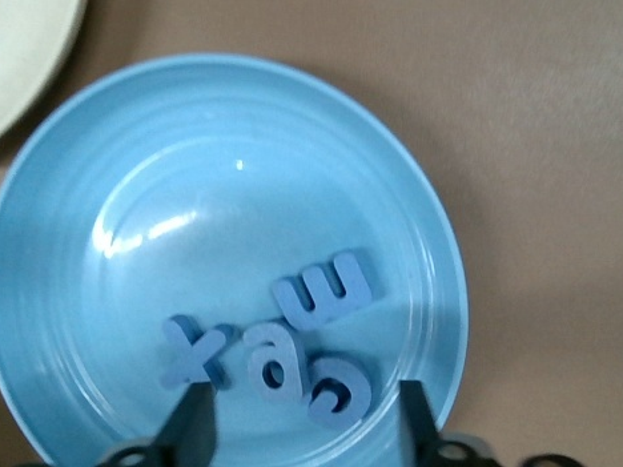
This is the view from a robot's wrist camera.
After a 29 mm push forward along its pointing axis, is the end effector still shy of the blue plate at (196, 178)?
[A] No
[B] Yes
[B]
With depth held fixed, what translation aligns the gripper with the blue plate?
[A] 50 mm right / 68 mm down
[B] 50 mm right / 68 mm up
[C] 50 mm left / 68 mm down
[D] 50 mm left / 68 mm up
[D]
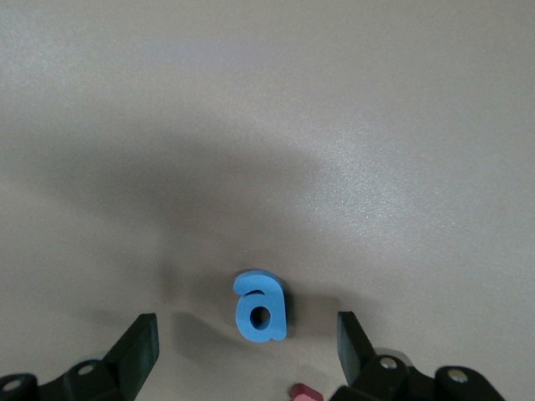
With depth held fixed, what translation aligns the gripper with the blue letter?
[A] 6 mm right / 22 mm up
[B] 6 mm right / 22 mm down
[A]
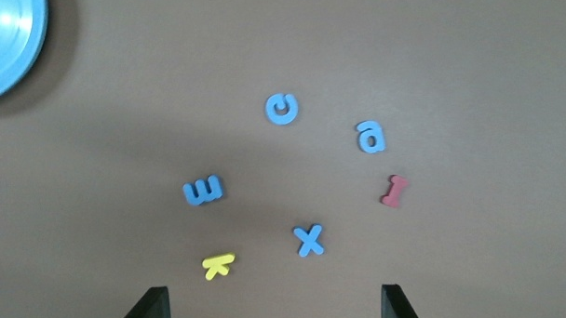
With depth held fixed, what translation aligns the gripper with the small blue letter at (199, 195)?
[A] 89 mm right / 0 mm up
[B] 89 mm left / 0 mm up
[B]
